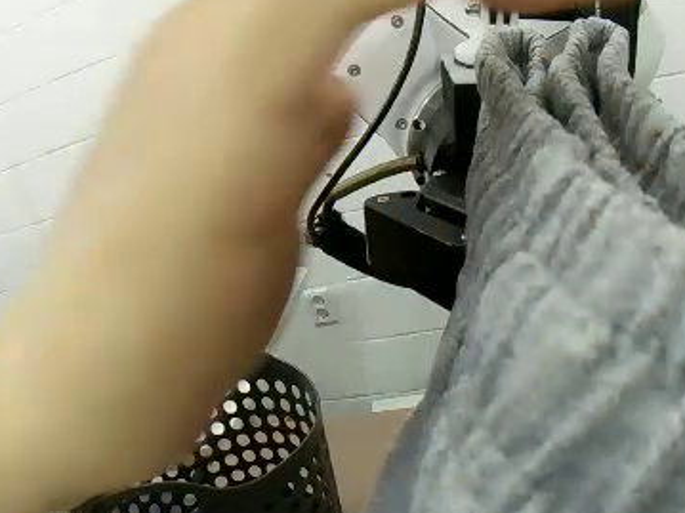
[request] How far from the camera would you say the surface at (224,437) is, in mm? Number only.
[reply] 701
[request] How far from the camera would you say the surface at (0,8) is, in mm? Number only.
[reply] 1812
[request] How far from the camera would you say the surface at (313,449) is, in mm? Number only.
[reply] 552
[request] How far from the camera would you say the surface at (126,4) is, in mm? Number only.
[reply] 1755
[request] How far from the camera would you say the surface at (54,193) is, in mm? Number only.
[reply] 1972
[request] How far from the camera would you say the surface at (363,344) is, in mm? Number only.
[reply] 1968
